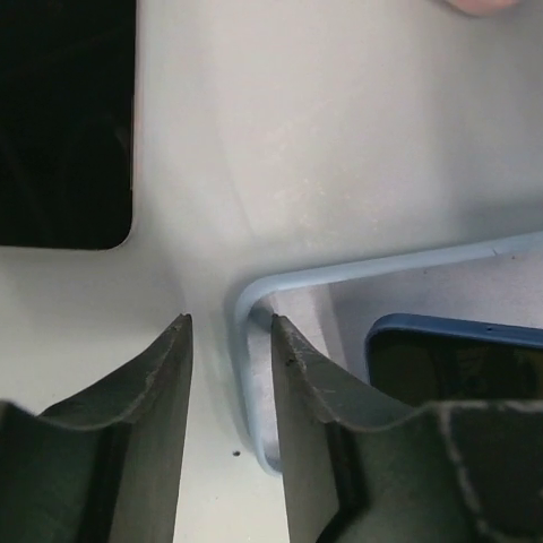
Q: Looking at this photo, what's the depth of the phone at (x=422, y=359) (inches)?
A: about 5.1 inches
Q: Sideways adjustment for the phone at (x=422, y=359) (inches)?
A: right by 2.2 inches
